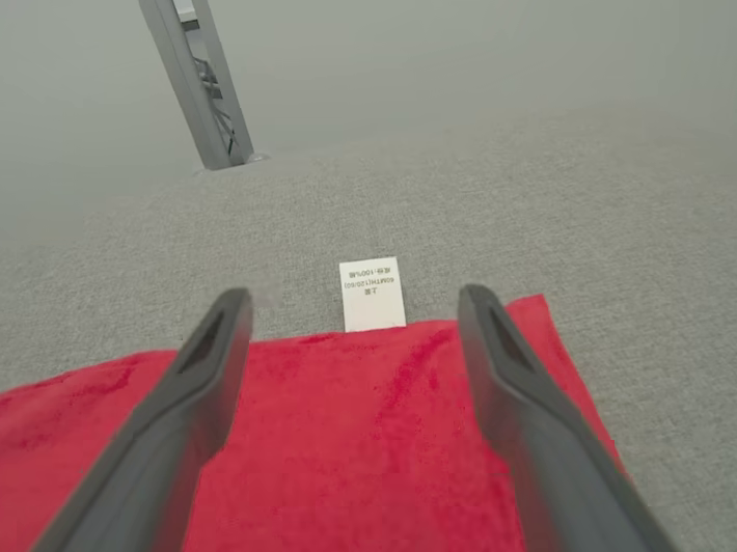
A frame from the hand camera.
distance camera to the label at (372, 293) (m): 0.206
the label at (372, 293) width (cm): 2.4
